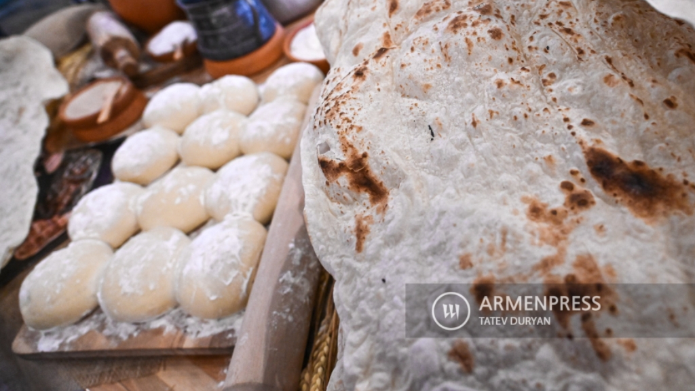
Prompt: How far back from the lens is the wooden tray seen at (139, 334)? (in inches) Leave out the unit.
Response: 18.5

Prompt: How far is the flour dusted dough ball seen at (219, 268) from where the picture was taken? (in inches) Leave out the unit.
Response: 18.1

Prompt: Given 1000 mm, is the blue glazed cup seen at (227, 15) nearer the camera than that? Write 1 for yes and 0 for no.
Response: 1

